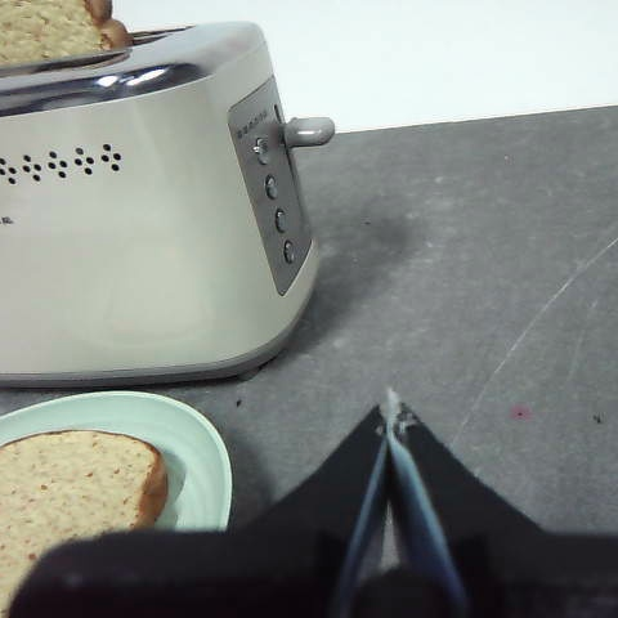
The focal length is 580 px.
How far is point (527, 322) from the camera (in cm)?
36.4
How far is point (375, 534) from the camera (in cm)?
10.7
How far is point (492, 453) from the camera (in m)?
0.280
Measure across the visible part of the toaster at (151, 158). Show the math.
True size ≈ 21.2 cm
Edge pixels: (151, 31), (151, 381)
Apparent size = 381 − 31 = 350 px
